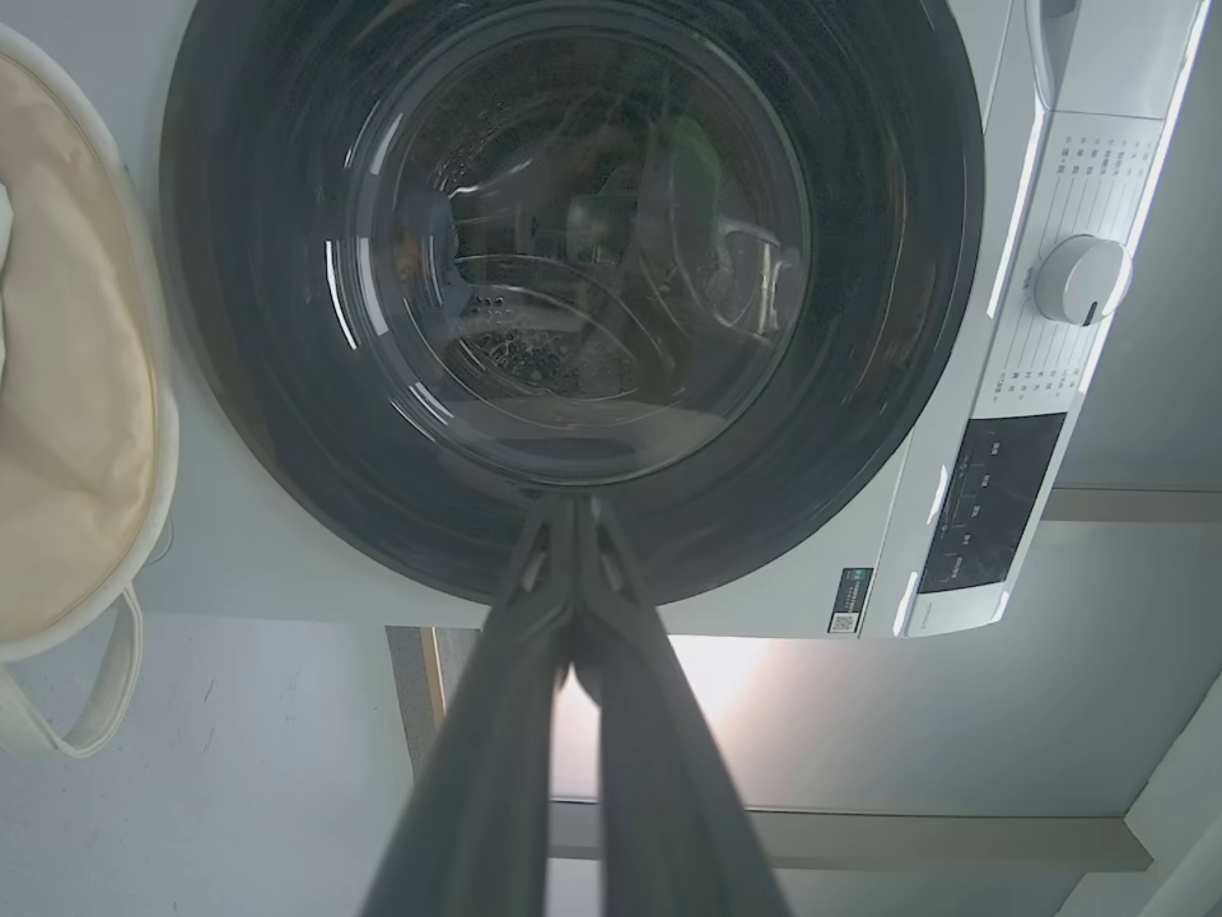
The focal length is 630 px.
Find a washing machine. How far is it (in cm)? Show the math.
Pixel: (672, 252)
Edge pixels: (180, 319), (1113, 319)
Size in pixels = 1113 − 180 = 933 px
Actual size ≈ 64.0 cm
Depth = focal length × actual size ÷ size in pixels = 630 × 64.0 ÷ 933 = 43.2 cm
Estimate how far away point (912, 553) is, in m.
0.50
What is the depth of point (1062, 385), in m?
0.46
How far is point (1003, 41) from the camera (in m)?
0.34
